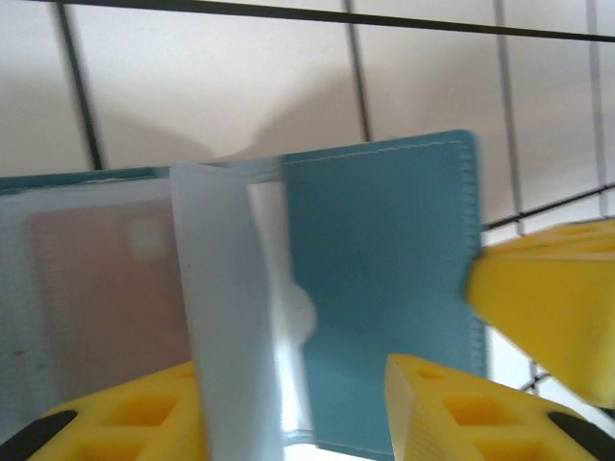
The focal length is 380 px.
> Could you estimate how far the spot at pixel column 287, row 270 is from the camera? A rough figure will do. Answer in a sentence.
The estimated depth of the spot at pixel column 287, row 270 from the camera is 13 cm.
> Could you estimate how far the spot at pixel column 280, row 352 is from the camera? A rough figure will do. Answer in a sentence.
The estimated depth of the spot at pixel column 280, row 352 from the camera is 13 cm.
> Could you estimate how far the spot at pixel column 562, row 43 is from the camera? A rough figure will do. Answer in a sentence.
The estimated depth of the spot at pixel column 562, row 43 from the camera is 23 cm.
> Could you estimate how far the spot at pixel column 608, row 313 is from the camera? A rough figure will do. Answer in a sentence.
The estimated depth of the spot at pixel column 608, row 313 from the camera is 8 cm.
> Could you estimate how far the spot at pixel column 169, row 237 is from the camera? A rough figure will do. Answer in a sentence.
The estimated depth of the spot at pixel column 169, row 237 from the camera is 12 cm.
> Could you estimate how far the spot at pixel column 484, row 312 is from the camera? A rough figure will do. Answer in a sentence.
The estimated depth of the spot at pixel column 484, row 312 from the camera is 10 cm.
